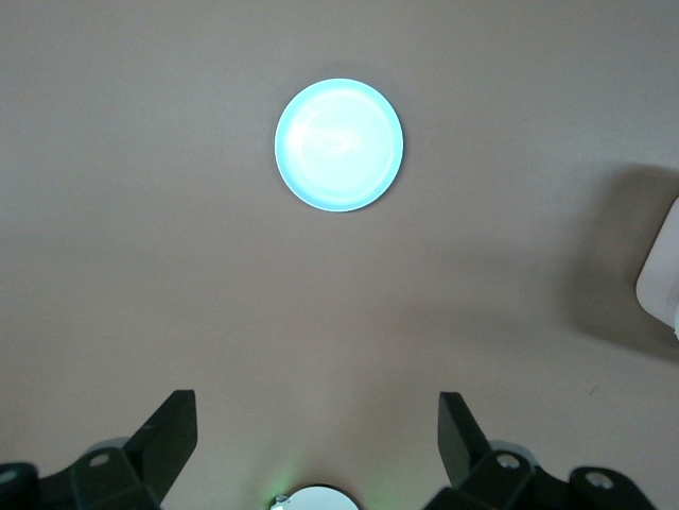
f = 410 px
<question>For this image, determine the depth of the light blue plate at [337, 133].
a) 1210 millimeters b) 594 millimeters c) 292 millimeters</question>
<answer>b) 594 millimeters</answer>
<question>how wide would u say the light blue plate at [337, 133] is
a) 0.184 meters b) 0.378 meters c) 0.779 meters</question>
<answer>a) 0.184 meters</answer>
